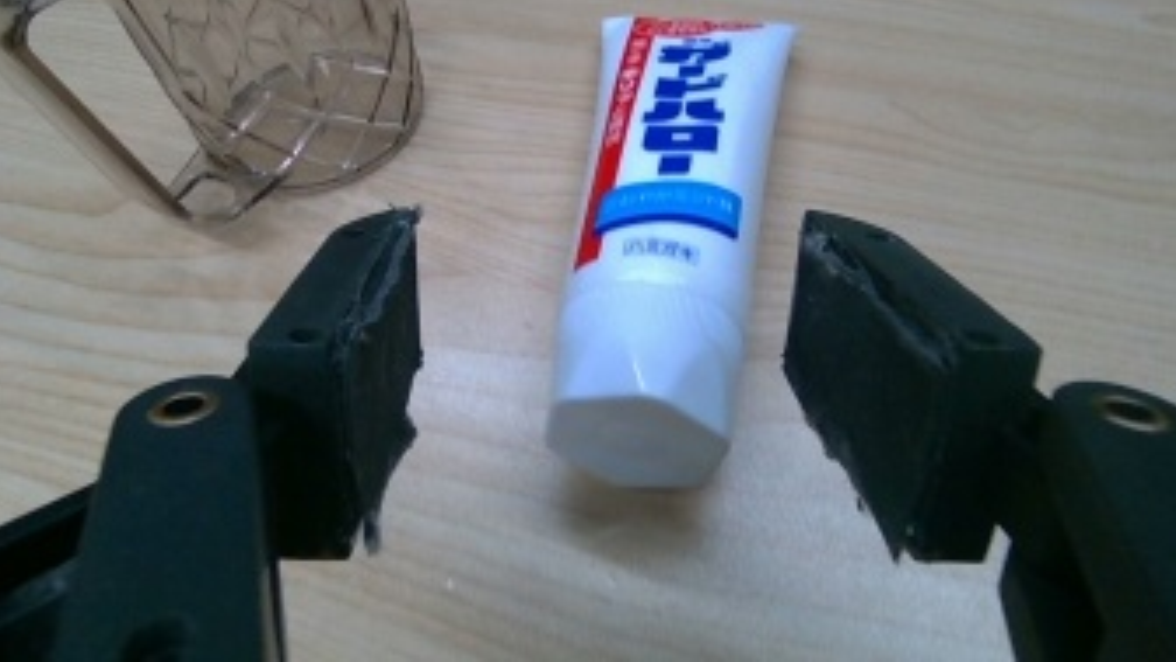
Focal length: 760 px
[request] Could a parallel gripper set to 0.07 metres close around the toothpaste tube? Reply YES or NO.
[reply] YES
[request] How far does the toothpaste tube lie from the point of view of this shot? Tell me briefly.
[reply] From the lens, the toothpaste tube is about 0.148 metres away.
